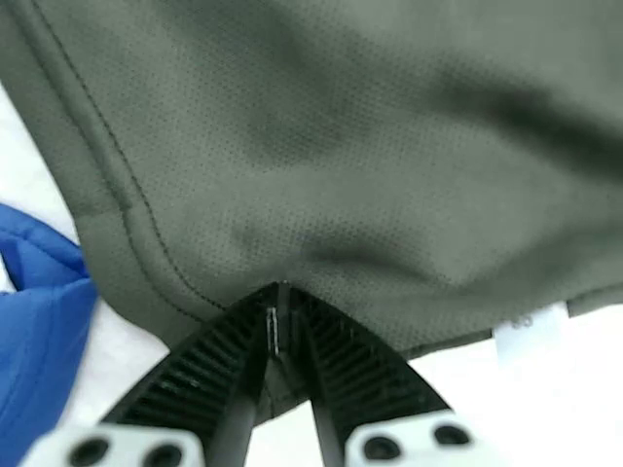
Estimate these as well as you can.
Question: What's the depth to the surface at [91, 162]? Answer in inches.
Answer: 4.6

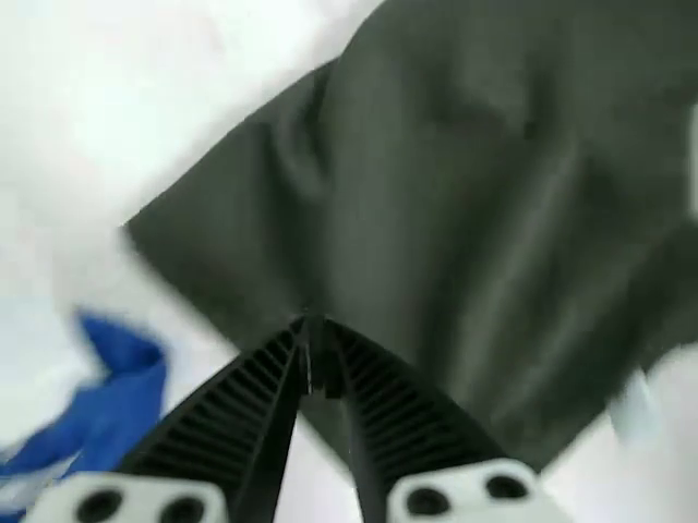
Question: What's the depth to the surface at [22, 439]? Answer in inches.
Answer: 6.4

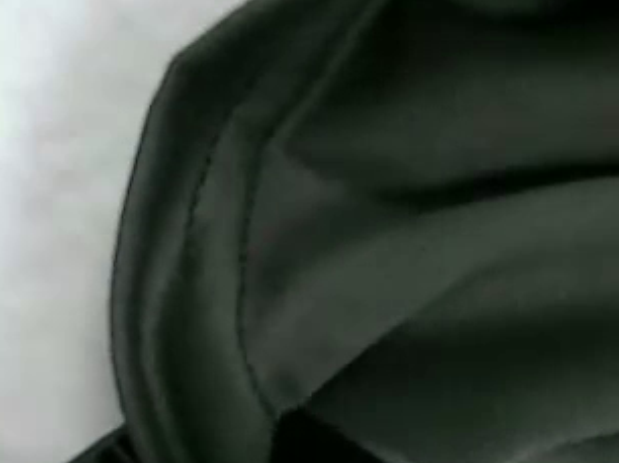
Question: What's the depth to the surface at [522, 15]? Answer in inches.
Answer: 4.1

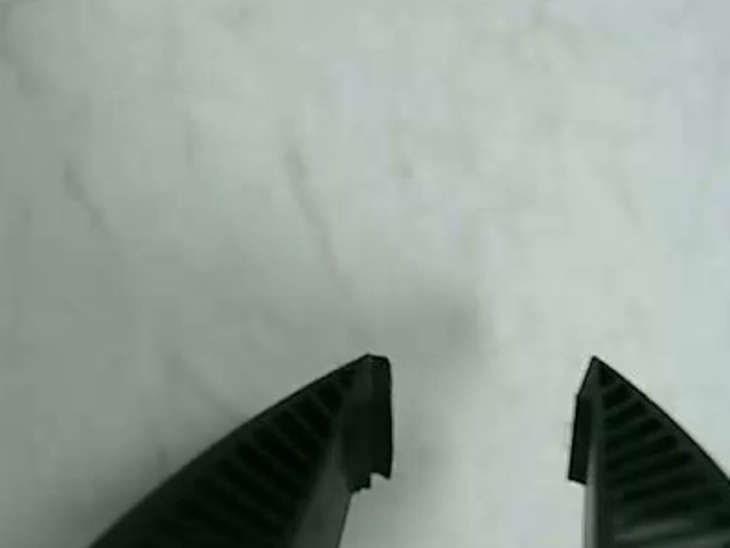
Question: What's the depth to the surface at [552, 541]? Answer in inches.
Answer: 5.8

